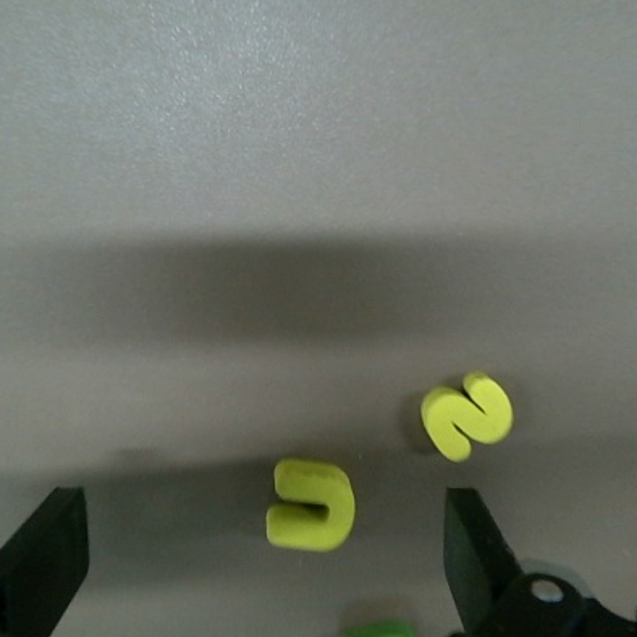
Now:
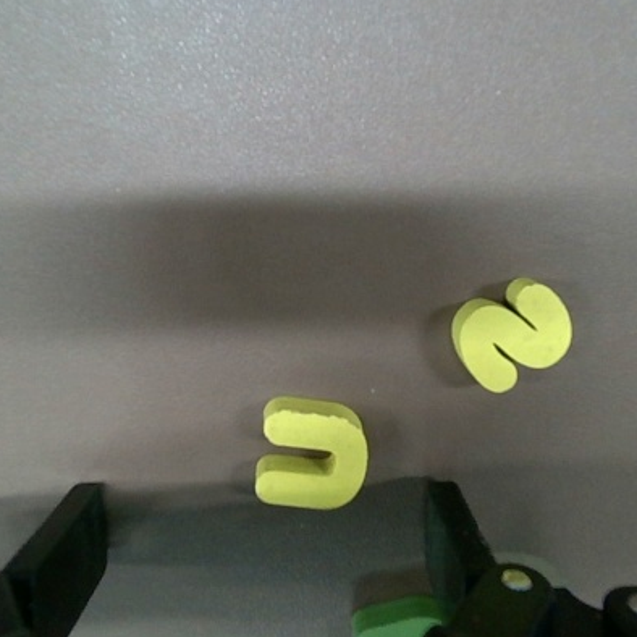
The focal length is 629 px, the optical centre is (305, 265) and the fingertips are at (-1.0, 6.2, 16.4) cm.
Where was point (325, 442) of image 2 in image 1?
[322, 497]
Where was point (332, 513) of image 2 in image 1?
[325, 555]
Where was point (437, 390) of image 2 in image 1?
[409, 457]
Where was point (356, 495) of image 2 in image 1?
[346, 539]
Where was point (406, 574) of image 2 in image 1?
[384, 602]
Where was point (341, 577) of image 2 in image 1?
[331, 605]
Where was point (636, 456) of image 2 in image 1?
[561, 513]
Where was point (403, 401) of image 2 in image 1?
[382, 466]
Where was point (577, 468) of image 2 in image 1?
[516, 521]
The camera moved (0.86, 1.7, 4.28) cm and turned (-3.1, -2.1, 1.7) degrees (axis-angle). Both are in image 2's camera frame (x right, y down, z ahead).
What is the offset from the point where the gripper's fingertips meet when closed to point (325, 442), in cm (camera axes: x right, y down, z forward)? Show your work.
Match in image 1: (322, 497)
Lens distortion: small
With the camera's turn undone = (322, 497) rotated by (3.1, 2.1, -1.7) degrees = (351, 459)
Shift in x = 351 - 325 = 26 px
Pixels from centre = 351 - 305 = 46 px
Depth = (focal length * move right - pixels from centre * move ahead) / shift = (629 * 0.86 - 46 * 4.28) / 26 = (540.94 - 196.88) / 26 = 344.06 / 26 = 13.2 cm
Right of the camera = (x - centre x) * depth / focal length = (325 - 305) * 13.2 / 629 = 0.4 cm
Down from the camera = (y - centre y) * depth / focal length = (442 - 265) * 13.2 / 629 = 3.7 cm
From the fingertips = (right, down, depth) - fingertips = (0.4, 3.7, 13.2) - (-1.0, 6.2, 16.4) = (1.4, -2.5, -3.2) cm
Between the fingers? no
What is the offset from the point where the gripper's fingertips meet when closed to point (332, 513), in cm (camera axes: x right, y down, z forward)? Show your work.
Match in image 1: (325, 555)
Lens distortion: small
With the camera's turn undone = (325, 555) rotated by (3.1, 2.1, -1.7) degrees = (355, 514)
Shift in x = 355 - 332 = 23 px
Pixels from centre = 355 - 305 = 50 px
Depth = (focal length * move right - pixels from centre * move ahead) / shift = (629 * 0.86 - 50 * 4.28) / 23 = (540.94 - 214) / 23 = 326.94 / 23 = 14.2 cm
Right of the camera = (x - centre x) * depth / focal length = (332 - 305) * 14.2 / 629 = 0.6 cm
Down from the camera = (y - centre y) * depth / focal length = (513 - 265) * 14.2 / 629 = 5.6 cm
From the fingertips = (right, down, depth) - fingertips = (0.6, 5.6, 14.2) - (-1.0, 6.2, 16.4) = (1.6, -0.6, -2.2) cm
Between the fingers? yes
